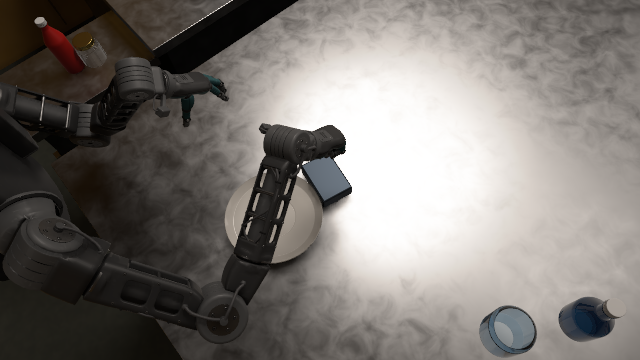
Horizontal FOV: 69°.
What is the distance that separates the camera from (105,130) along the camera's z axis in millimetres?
1173

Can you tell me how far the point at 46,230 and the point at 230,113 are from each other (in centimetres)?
72.4

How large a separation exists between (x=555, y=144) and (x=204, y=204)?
3.238 feet

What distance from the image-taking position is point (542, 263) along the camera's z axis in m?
1.16

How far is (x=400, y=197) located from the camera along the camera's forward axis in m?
1.26

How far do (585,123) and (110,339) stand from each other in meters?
2.03

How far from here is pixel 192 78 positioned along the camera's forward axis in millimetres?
1077

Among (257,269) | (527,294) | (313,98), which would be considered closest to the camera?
(257,269)

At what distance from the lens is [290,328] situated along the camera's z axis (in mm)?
1120

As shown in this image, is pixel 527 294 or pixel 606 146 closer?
pixel 527 294

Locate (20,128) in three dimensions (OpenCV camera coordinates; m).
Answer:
(-0.575, -0.099, 0.896)

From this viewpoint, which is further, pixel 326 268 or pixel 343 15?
pixel 343 15

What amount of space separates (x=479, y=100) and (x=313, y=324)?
0.80 meters

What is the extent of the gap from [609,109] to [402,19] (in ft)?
2.22

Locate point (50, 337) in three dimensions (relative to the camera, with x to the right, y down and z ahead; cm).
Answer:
(-120.0, 70.2, 208.1)

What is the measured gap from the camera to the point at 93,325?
2094 millimetres

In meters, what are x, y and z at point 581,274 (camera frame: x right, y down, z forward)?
(0.638, 0.230, 1.139)

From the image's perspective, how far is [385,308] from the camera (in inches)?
44.44

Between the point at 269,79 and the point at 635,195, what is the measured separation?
3.516ft

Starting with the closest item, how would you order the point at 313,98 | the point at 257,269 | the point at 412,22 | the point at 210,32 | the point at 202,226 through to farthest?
the point at 257,269 → the point at 202,226 → the point at 313,98 → the point at 412,22 → the point at 210,32

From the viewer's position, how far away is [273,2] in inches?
71.79

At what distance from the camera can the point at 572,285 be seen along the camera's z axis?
1129 mm

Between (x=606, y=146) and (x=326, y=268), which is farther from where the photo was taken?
(x=606, y=146)
